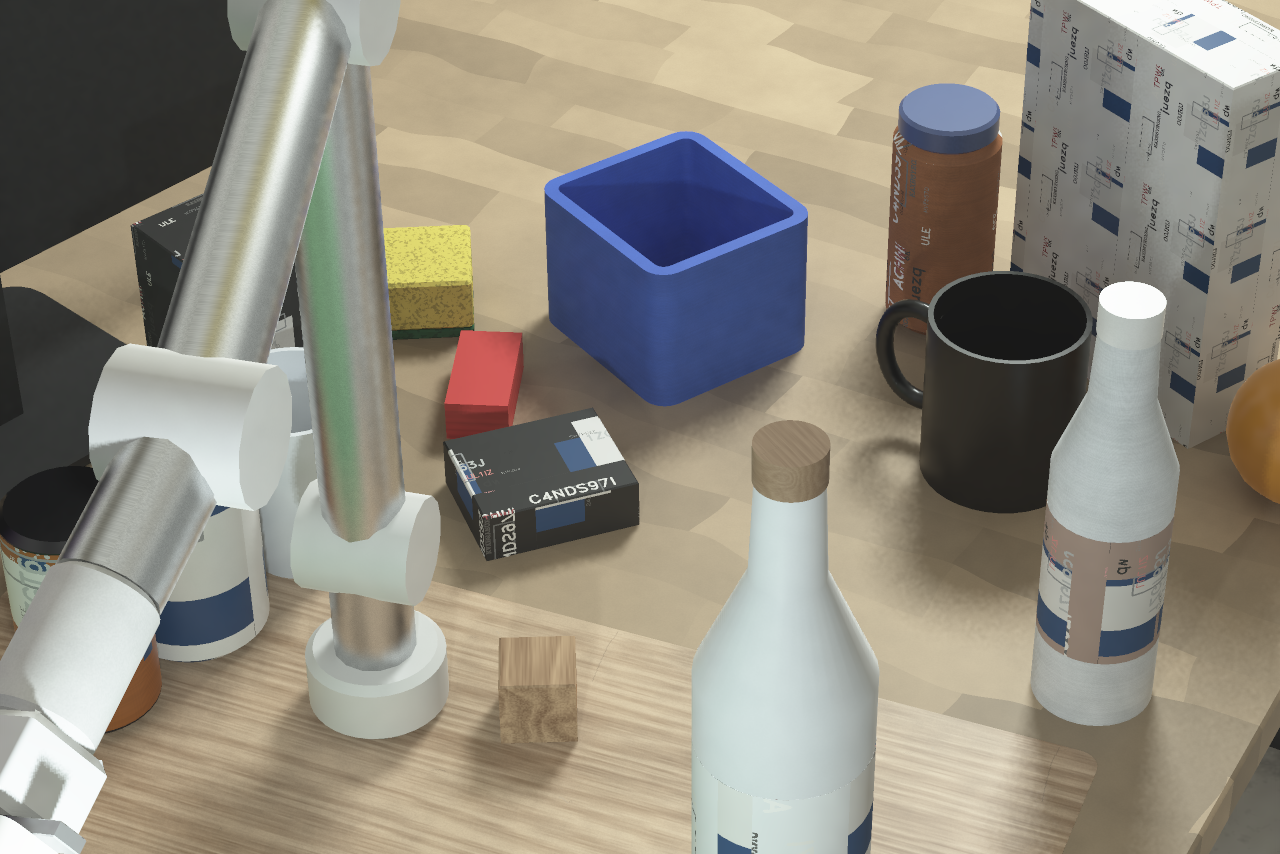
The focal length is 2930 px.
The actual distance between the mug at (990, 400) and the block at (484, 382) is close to 0.29 m.
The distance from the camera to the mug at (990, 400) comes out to 1.52 m.
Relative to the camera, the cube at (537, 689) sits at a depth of 1.41 m.
